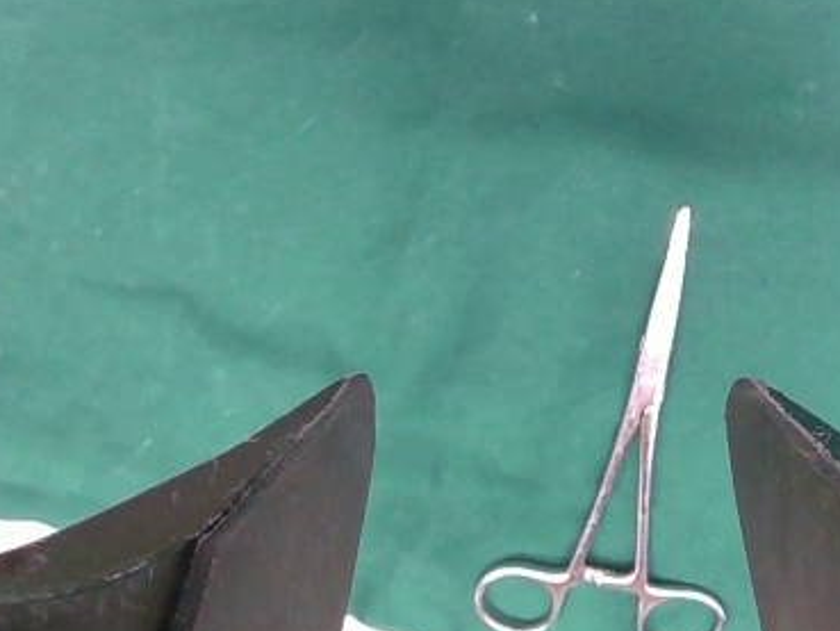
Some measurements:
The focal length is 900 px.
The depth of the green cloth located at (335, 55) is 0.20 meters.
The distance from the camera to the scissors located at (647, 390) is 0.24 meters.
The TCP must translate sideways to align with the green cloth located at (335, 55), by 0.05 meters left.
